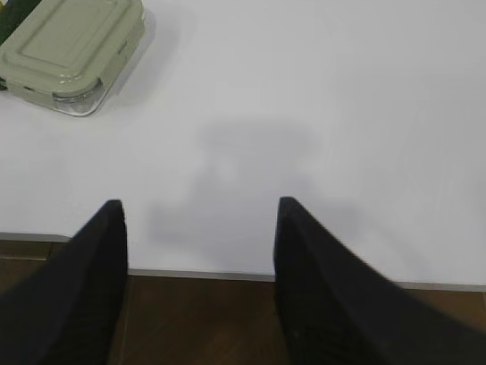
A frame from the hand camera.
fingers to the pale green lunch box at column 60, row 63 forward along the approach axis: 0.267 metres
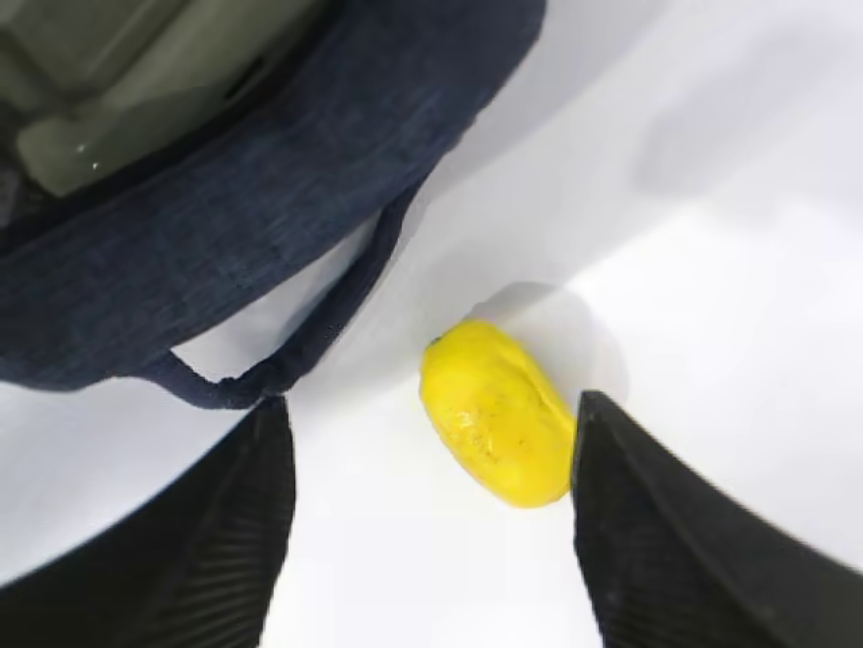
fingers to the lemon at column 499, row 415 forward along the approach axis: 0.090 metres
